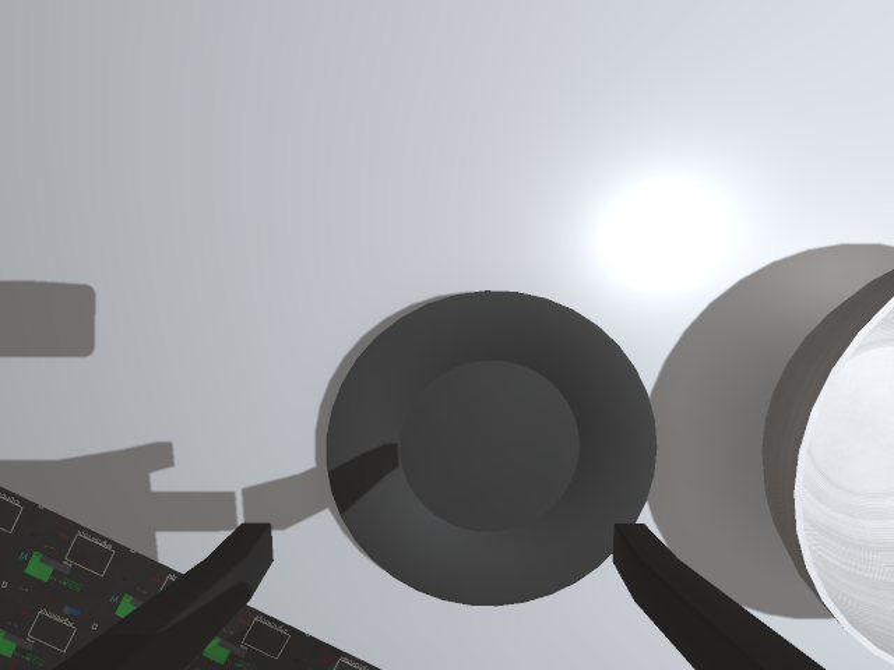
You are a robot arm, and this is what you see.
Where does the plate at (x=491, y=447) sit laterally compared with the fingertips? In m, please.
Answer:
0.025 metres right
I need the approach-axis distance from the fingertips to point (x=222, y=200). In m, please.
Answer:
0.129 metres
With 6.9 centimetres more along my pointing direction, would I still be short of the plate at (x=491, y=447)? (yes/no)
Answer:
yes
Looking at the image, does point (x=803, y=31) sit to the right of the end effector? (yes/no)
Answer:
yes
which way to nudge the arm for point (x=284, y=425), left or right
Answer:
left
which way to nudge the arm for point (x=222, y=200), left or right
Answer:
left
